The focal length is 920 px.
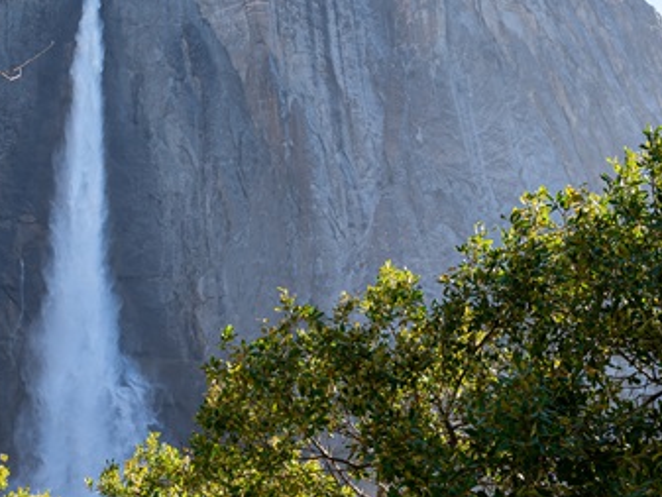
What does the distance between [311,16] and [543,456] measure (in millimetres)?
64249

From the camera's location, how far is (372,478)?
25.3 feet

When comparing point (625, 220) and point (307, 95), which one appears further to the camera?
point (307, 95)

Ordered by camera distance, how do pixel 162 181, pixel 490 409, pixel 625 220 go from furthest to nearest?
pixel 162 181, pixel 625 220, pixel 490 409

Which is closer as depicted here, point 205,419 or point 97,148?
point 205,419

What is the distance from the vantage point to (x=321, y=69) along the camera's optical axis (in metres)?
66.8

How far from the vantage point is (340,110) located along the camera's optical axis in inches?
2618

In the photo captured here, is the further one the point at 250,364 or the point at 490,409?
the point at 250,364

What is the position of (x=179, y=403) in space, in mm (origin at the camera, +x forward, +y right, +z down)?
(54440, -9179, 9098)

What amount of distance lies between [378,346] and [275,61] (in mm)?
59166

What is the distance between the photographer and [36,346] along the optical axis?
175ft

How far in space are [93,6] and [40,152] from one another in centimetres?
1333

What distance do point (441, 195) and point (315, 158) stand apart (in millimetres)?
8776

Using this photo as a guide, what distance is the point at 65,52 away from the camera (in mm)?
63030

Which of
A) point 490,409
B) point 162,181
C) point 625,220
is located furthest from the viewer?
point 162,181

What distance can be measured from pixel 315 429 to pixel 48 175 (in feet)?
178

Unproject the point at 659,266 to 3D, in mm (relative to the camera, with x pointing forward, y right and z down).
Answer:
(7417, 2281, 92)

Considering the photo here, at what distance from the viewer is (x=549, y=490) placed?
6289mm

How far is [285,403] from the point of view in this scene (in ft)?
27.7

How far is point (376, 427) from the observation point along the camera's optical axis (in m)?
7.82

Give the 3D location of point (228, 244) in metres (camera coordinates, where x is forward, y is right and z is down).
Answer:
(60.92, -7.03, -0.31)

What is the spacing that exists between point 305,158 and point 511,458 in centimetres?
5860

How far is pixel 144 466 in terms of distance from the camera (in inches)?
515
